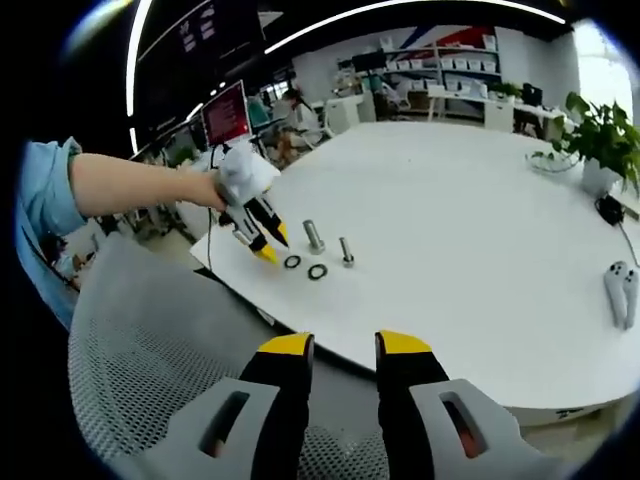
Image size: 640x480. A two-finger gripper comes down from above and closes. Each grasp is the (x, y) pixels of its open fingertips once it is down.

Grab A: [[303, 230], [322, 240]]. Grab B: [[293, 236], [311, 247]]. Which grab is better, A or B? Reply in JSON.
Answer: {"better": "A", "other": "slips"}

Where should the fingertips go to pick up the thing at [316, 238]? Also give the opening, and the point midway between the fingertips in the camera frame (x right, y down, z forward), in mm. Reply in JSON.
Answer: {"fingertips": [[303, 242], [321, 227]], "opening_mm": 47, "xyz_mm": [-41, -11, 390]}

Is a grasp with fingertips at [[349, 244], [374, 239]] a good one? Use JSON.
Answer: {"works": false, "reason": "misses"}

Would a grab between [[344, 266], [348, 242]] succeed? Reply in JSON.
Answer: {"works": true}

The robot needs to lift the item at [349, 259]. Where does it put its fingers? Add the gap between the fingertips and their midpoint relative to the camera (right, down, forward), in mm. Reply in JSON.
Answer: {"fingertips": [[332, 255], [361, 253]], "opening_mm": 49, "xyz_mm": [19, 23, 349]}

